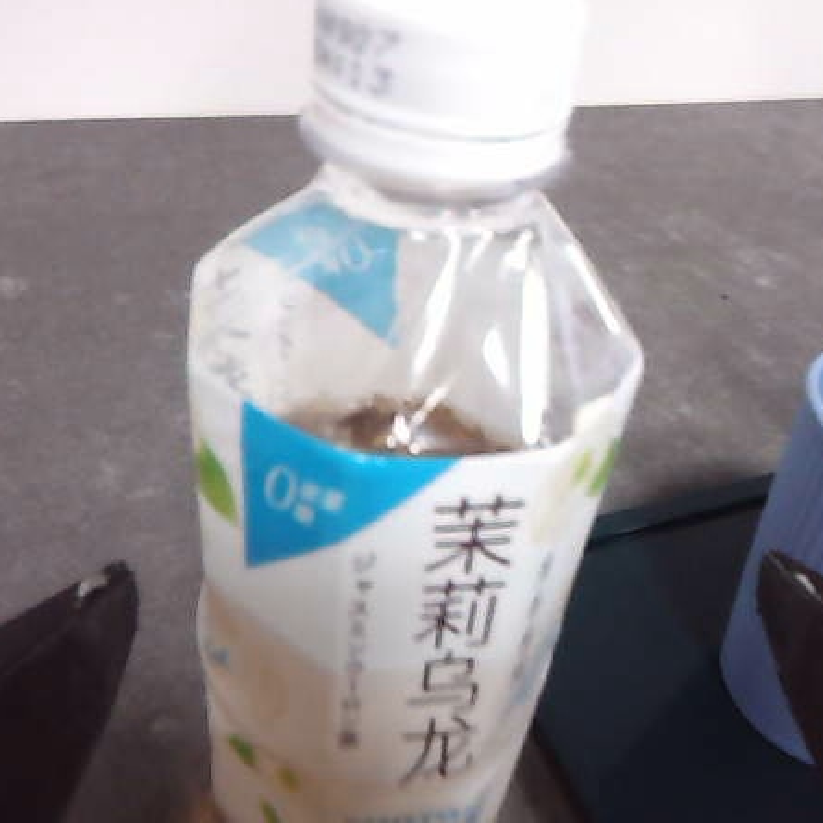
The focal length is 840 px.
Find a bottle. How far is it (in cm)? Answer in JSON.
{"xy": [418, 359], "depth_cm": 9.8}
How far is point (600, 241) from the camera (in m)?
0.534
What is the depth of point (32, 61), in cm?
52.7
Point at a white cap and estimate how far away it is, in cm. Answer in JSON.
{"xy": [446, 50], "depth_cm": 8.4}
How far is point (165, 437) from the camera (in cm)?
34.1
